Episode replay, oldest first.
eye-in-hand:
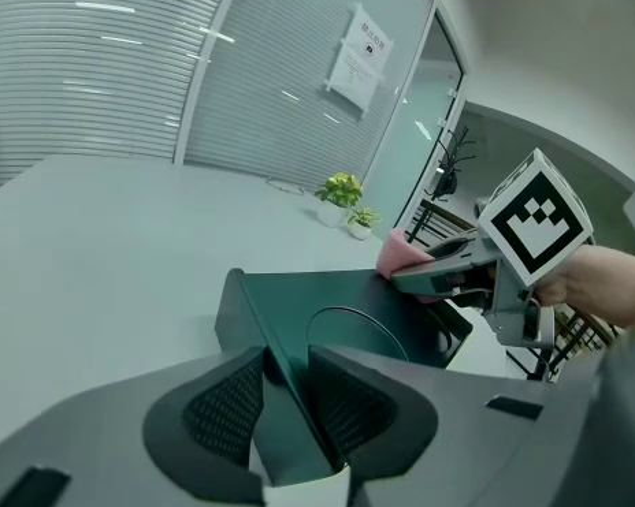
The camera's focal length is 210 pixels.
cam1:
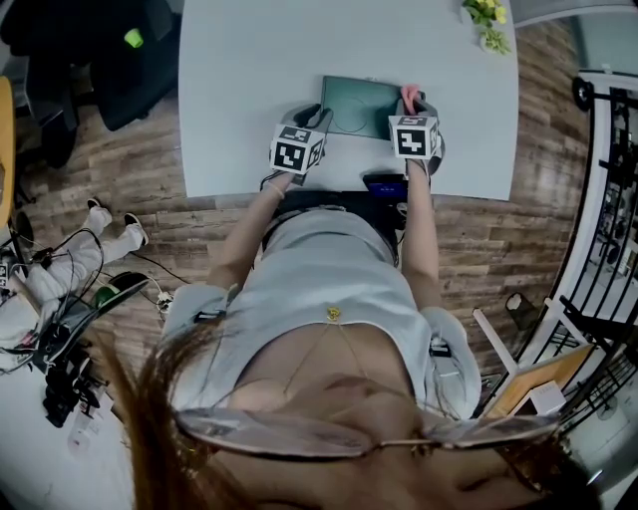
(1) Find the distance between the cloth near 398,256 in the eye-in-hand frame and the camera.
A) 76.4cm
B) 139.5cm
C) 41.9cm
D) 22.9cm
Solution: D
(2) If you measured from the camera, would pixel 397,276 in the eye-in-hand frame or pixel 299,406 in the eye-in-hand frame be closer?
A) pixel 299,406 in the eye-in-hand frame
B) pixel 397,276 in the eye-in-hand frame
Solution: A
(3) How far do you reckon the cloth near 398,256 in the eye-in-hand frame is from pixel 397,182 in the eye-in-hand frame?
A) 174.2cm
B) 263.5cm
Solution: A
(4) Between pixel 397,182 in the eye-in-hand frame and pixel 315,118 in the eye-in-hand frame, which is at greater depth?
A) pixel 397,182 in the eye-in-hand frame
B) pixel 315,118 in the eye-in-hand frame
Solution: A
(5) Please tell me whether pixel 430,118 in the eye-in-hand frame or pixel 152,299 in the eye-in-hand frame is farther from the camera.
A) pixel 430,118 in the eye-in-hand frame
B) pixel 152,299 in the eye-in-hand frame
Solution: A
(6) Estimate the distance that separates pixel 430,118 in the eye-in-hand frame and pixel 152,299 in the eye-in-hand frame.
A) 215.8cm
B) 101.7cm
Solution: A
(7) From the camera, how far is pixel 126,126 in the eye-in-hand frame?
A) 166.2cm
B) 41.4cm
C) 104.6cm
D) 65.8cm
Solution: B
